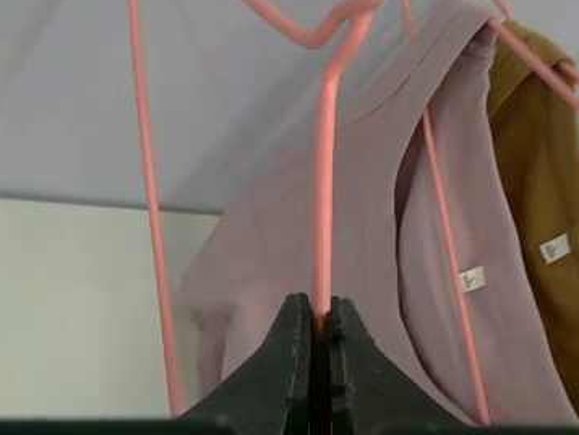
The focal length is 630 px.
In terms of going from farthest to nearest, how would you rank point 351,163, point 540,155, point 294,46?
point 294,46 → point 351,163 → point 540,155

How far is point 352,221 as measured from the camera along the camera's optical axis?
0.40 metres

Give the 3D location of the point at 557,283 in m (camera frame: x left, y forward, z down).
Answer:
(-0.141, 0.323, 0.035)

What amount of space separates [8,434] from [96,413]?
0.51 m

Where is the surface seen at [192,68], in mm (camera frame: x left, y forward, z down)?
(70, 465, -107)

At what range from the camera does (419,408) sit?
8.2 cm

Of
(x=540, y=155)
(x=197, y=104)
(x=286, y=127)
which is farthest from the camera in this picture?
(x=286, y=127)

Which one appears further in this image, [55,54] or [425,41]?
[55,54]

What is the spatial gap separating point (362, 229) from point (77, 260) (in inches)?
11.38

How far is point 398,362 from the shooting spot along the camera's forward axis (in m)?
0.35

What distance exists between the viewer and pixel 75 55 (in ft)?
1.43

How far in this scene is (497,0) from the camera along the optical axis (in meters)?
0.44

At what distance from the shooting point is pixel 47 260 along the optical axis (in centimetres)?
55.5

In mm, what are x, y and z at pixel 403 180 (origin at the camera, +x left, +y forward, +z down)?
(-69, 382, -22)

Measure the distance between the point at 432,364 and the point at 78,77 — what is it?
30.8cm

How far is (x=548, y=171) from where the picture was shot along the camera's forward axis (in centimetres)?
33.9

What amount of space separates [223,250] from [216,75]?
0.447 ft

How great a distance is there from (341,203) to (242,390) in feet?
1.08

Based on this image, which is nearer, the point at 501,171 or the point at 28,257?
the point at 501,171

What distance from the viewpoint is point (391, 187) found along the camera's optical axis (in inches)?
14.90

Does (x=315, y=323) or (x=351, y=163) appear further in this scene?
(x=351, y=163)

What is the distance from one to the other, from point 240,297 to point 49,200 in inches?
8.85

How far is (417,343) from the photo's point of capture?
1.131ft
